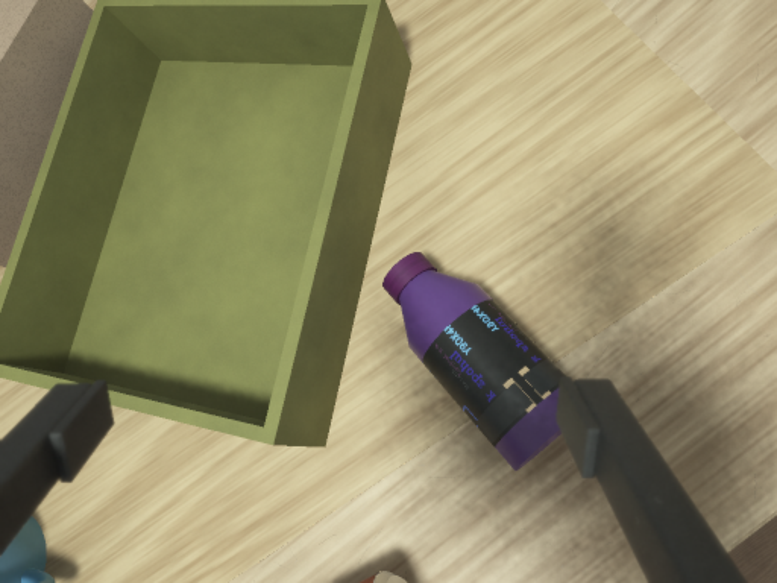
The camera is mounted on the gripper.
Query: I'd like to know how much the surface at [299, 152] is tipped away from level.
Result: 0°
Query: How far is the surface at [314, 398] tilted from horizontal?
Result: 90°
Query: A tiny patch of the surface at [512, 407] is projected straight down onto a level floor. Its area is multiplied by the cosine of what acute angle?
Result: 12°
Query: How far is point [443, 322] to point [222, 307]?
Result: 16.5 cm
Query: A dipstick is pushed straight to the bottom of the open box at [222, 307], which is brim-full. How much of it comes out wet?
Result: 6.3 cm
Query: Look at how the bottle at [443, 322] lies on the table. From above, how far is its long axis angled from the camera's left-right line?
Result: 50°
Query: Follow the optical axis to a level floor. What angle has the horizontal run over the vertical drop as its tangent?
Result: 22°
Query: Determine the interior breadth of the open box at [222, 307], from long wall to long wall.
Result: 19.1 cm
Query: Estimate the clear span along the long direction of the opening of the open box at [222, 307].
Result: 24.4 cm
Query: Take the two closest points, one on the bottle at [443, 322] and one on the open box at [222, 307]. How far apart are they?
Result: 2.4 cm
